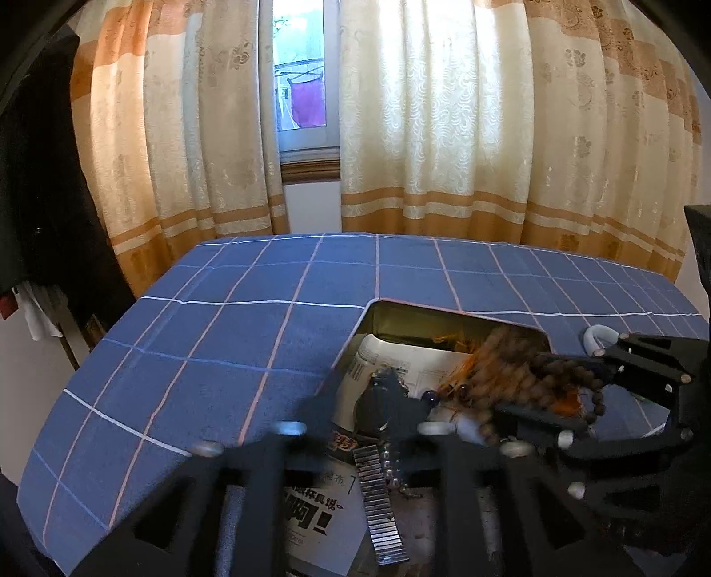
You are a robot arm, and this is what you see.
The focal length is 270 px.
Find the wristwatch and give the pixel.
Answer: x=377, y=448
Report the depth value at the open tin box located at x=399, y=313. In mm, please. A rough figure will do.
Answer: Around 220 mm.
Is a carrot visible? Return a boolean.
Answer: false
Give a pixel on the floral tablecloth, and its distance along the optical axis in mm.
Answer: No floral tablecloth in view, so I can't say.
How much farther off is the spot at pixel x=534, y=270 than the spot at pixel x=249, y=413? In mm, please. A rough figure will do.
Answer: Estimated 170 mm.
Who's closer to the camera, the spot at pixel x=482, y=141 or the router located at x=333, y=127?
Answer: I don't see the router anywhere in the frame.
Where in the image can you see the blue checked tablecloth?
Answer: x=222, y=337
